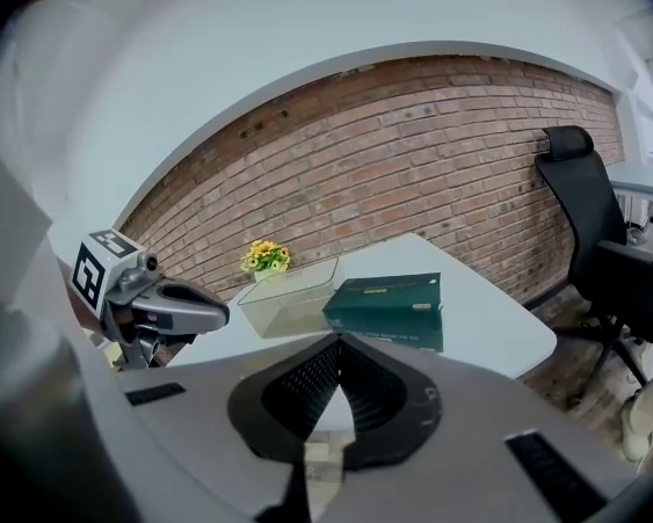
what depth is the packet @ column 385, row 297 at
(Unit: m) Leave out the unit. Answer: 0.205
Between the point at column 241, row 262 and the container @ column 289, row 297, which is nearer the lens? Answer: container @ column 289, row 297
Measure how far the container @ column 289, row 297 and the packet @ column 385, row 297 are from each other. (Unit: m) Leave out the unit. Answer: 0.172
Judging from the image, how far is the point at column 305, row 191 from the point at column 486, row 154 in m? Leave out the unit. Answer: 0.780
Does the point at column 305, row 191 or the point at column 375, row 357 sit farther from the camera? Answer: point at column 305, row 191
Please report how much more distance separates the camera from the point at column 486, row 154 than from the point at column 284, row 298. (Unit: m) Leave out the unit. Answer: 0.176
